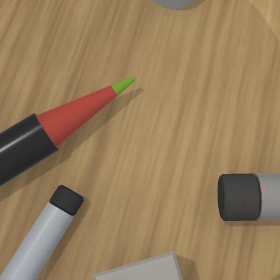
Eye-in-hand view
the marker at pixel (1, 160) observed depth: 15.2 cm
range to the surface at (195, 9): 19.0 cm
depth excess of the surface at (184, 83) over the surface at (275, 219): 3.2 cm
the surface at (176, 15) depth value: 18.9 cm
camera range to the surface at (71, 195): 15.2 cm
the surface at (5, 221) distance from lens: 16.2 cm
measured depth of the surface at (127, 278): 12.6 cm
